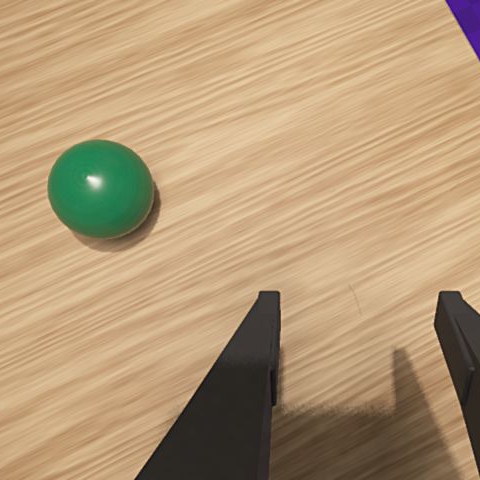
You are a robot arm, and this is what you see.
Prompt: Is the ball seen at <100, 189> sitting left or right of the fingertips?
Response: Hmm, left.

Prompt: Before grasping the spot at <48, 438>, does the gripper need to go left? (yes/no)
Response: yes

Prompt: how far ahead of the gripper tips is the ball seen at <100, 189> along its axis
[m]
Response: Approximately 0.065 m.

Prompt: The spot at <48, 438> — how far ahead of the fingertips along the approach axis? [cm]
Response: Something like 3.3 cm.

